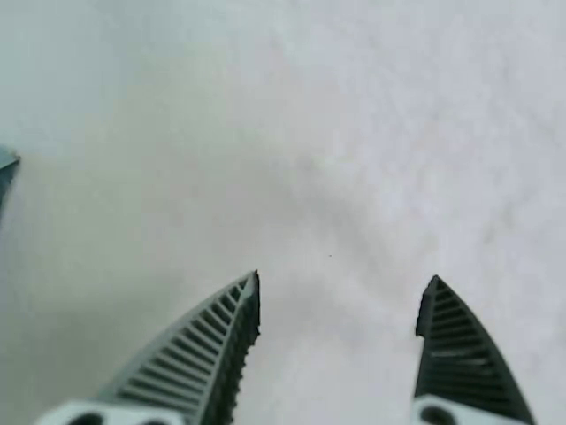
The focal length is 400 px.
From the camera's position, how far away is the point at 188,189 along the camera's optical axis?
6.43 inches

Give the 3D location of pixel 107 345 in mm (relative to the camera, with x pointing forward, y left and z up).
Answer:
(163, 72, -54)

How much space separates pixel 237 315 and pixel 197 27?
0.403 ft

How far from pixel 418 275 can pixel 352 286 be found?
2.6cm

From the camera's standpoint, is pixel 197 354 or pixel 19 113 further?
pixel 19 113

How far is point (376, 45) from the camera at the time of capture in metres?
0.159

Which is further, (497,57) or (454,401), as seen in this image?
(497,57)

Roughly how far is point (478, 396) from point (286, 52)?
137mm

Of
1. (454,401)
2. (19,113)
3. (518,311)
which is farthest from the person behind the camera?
(19,113)

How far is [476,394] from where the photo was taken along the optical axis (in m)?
0.076

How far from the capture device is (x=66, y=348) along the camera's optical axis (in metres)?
0.165

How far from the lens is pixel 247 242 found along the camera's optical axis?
0.160m

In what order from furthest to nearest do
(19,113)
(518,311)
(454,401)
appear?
(19,113) > (518,311) > (454,401)

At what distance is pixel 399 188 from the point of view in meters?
0.156

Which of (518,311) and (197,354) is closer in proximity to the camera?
(197,354)

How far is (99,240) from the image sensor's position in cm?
16.6

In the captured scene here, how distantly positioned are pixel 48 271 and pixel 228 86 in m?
0.107

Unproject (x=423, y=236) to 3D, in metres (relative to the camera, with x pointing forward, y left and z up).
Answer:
(0.154, -0.054, -0.009)

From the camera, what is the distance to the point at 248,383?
15.8 centimetres

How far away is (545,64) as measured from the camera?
153mm

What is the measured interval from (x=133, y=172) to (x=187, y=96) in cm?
3.8

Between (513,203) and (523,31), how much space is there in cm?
6.7

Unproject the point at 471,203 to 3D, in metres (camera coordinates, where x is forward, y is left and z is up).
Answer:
(0.153, -0.072, 0.004)
